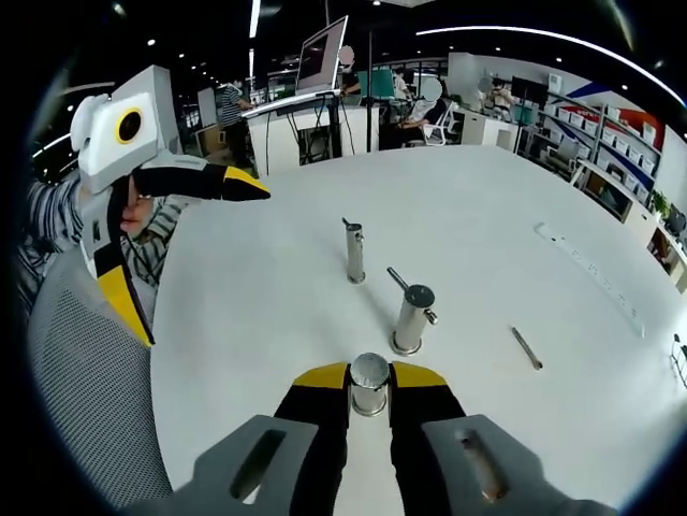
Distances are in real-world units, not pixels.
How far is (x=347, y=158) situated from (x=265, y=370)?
0.51 metres

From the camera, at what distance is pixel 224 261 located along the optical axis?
0.26m

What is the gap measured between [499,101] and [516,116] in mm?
548

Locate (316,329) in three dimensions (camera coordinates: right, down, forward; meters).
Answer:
(-0.036, 0.058, 0.191)

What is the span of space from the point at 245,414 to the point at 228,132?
4001 millimetres

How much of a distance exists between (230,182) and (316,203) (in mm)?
194

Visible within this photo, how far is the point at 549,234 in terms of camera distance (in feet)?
0.95

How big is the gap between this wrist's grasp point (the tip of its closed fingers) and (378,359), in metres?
0.02

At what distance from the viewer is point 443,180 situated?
426mm

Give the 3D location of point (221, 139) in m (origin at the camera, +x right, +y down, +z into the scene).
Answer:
(-2.578, -2.346, 3.277)

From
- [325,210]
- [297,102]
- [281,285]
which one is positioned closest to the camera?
[281,285]

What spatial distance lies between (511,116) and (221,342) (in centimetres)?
449.1

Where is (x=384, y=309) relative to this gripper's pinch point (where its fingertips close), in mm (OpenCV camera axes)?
(21, -19, 79)

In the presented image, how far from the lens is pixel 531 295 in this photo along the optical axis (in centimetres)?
20.4

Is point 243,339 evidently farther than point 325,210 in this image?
No

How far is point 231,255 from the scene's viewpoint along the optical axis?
26.7cm

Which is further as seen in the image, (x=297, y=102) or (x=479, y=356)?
(x=297, y=102)

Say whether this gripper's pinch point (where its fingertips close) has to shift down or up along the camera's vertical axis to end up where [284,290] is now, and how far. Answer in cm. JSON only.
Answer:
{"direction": "up", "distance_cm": 3.3}

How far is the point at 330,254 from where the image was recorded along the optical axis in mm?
262

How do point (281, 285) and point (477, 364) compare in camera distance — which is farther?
point (281, 285)

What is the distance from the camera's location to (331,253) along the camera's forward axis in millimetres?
265

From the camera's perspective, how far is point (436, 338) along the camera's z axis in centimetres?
18.0

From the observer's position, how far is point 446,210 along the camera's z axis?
334mm

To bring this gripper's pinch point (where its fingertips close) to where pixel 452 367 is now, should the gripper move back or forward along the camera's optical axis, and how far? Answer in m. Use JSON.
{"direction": "forward", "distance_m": 0.033}

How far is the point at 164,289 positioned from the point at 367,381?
0.29 metres

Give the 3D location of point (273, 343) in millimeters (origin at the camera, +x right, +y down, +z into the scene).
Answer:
(-73, 70, 179)

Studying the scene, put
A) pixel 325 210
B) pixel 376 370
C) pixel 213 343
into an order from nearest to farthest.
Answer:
pixel 376 370, pixel 213 343, pixel 325 210
